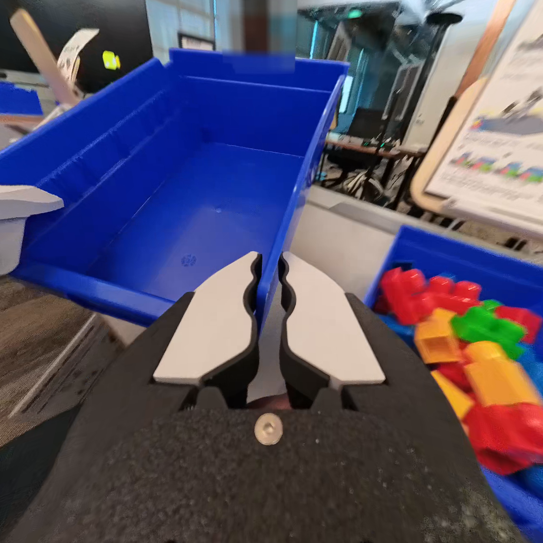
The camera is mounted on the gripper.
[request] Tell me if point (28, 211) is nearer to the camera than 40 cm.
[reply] yes
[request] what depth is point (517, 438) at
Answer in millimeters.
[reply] ~176 mm
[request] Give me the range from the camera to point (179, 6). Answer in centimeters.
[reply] ~400.7 cm
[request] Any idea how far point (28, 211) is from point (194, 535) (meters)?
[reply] ~0.214 m
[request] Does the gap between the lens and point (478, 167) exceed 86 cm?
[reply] no
